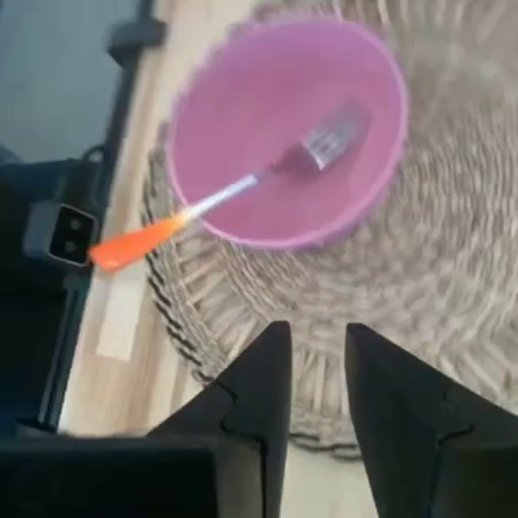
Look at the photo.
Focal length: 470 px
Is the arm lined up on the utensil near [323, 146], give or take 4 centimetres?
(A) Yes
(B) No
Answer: A
